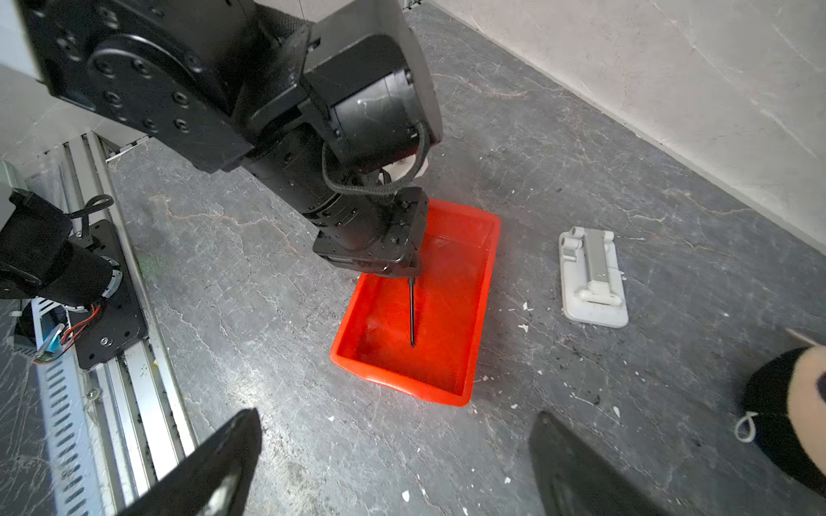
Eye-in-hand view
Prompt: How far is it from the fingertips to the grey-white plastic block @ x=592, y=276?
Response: 32.3 cm

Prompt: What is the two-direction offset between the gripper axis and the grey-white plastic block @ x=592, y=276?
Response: right: 22.5 cm, down: 7.8 cm

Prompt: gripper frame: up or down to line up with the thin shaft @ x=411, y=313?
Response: down

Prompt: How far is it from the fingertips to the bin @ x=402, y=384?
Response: 17.2 cm

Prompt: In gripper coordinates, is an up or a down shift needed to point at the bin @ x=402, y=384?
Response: down

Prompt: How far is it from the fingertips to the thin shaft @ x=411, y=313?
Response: 23.1 cm

